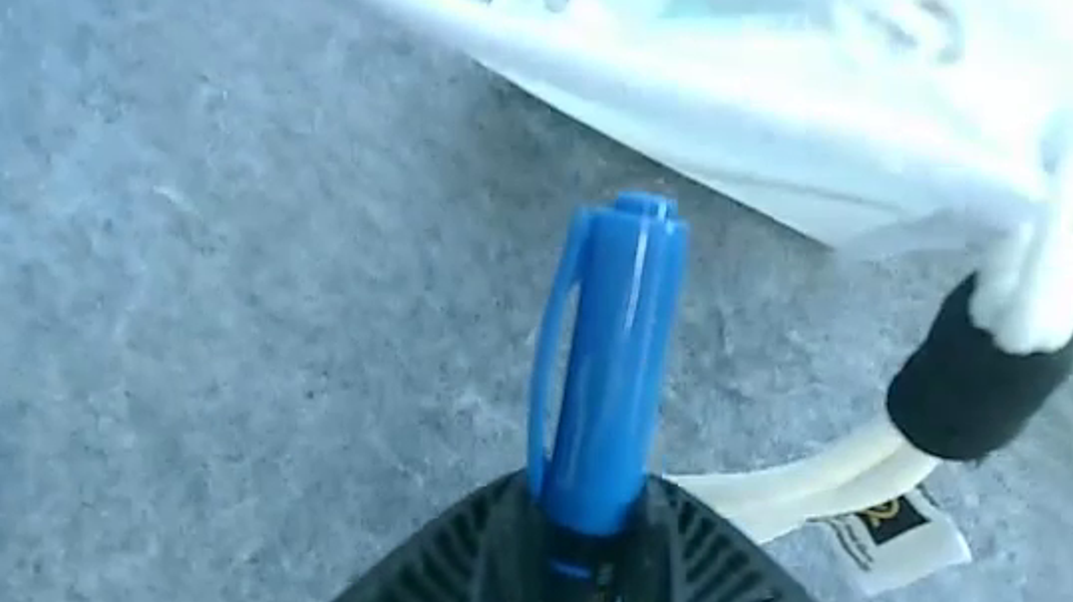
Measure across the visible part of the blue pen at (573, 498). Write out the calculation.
Physical size ≈ 1.4 cm
Endpoints: (531, 491), (633, 509)
Apparent size = √((633 − 531)² + (509 − 491)²) = 104 px
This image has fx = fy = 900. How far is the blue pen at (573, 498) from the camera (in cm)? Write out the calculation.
Distance from the camera = focal length × physical size ÷ apparent size = 900 × 1.4 ÷ 104 = 12.1 cm
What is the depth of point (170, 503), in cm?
22.1
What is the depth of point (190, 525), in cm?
22.0
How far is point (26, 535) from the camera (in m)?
0.212
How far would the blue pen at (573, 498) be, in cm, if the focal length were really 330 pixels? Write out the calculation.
Distance from the camera = focal length × physical size ÷ apparent size = 330 × 1.4 ÷ 104 = 4.4 cm
